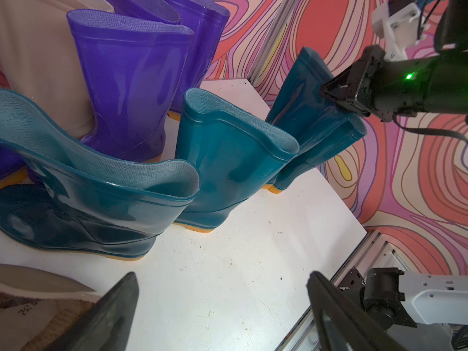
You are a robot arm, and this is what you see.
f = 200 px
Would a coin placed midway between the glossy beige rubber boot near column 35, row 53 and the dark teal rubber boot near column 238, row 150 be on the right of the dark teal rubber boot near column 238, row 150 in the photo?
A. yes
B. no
B
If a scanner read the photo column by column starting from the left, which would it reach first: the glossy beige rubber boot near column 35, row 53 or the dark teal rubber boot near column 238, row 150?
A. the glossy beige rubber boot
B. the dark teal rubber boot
A
